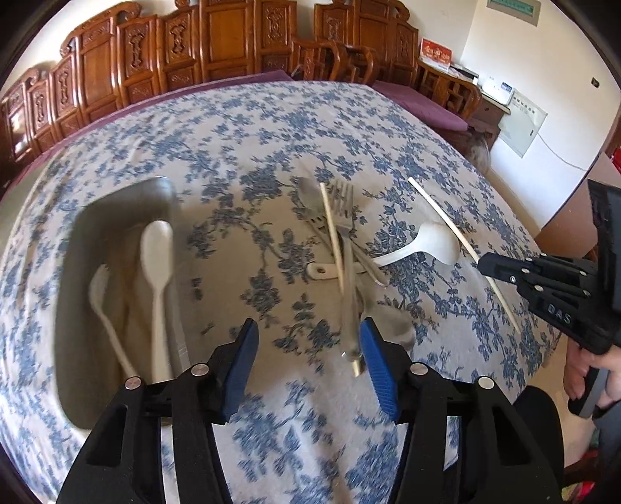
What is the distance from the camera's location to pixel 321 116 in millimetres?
392

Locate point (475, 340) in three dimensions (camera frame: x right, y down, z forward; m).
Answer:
(0.163, 0.076, 0.185)

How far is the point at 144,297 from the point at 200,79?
121.0cm

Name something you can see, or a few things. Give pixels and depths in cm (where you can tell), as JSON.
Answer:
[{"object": "metal spoon", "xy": [309, 192], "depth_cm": 26.4}, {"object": "pale chopstick", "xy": [332, 229], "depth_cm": 23.0}, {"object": "wide white spoon", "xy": [435, 242], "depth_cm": 20.6}, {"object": "white fork", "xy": [98, 289]}, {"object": "grey tray", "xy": [78, 240]}]

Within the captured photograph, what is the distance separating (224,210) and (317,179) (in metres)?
0.118

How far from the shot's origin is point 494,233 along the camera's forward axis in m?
0.274

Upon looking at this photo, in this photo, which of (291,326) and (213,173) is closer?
(291,326)

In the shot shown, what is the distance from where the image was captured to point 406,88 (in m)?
1.027

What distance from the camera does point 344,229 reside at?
0.234m

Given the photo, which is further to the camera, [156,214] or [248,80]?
[248,80]

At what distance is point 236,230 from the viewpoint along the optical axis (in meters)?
0.225

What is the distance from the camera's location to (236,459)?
0.393 feet

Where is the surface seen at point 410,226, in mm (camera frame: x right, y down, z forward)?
(114, -42, 254)

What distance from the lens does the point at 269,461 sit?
0.402 feet

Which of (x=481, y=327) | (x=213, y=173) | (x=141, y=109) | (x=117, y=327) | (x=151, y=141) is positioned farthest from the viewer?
(x=141, y=109)

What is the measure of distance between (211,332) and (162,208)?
141 millimetres

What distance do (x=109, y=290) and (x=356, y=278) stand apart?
0.241 meters

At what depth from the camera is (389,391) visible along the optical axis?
74 mm
